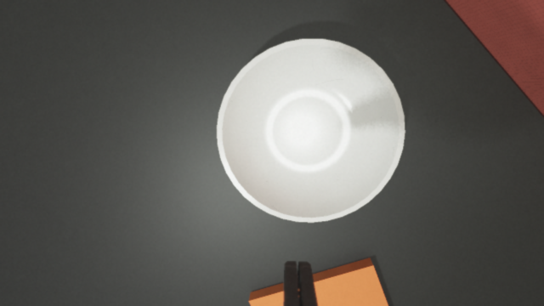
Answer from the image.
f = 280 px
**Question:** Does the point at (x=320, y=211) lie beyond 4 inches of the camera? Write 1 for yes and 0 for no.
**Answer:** 1

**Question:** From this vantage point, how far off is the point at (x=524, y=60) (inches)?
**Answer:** 25.3 inches

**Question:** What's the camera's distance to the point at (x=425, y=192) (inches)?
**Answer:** 7.4 inches

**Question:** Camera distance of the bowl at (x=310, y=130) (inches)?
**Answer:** 7.0 inches

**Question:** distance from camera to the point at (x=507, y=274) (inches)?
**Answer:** 7.8 inches

